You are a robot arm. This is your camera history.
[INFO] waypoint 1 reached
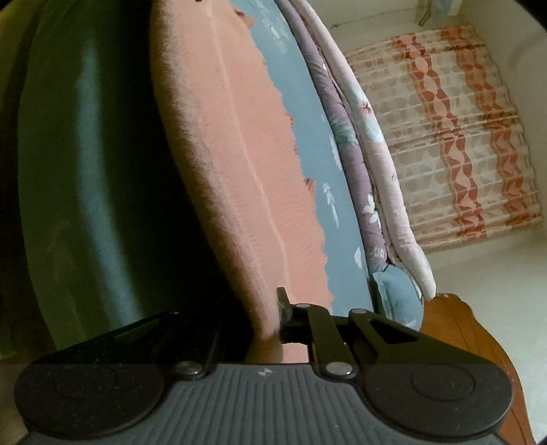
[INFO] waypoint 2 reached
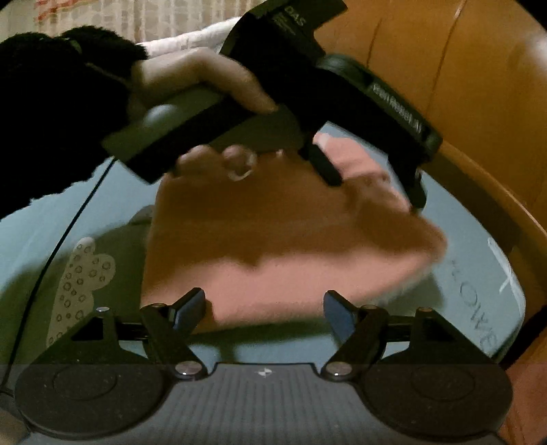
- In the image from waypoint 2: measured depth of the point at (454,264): 0.20 metres
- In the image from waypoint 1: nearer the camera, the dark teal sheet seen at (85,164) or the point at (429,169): The dark teal sheet seen at (85,164)
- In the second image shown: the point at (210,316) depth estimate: 0.13 metres
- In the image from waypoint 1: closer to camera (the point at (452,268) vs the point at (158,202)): The point at (158,202)
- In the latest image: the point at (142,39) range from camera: 1.63 metres
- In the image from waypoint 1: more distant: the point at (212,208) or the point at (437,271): The point at (437,271)
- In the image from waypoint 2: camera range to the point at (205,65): 0.10 metres
